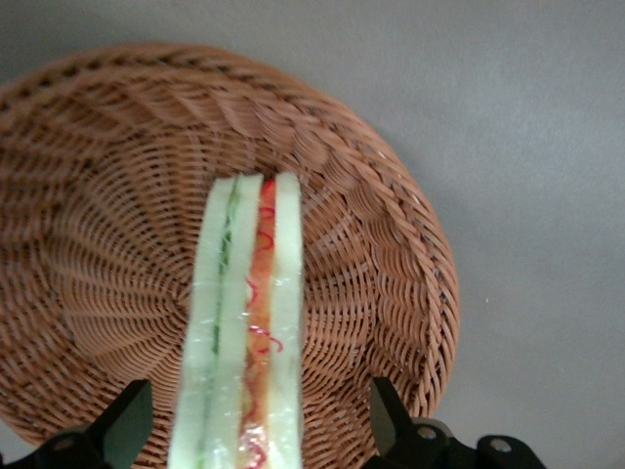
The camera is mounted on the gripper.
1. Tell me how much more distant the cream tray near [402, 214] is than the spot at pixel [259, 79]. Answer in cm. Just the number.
not found
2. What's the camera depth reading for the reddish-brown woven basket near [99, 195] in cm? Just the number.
22.5
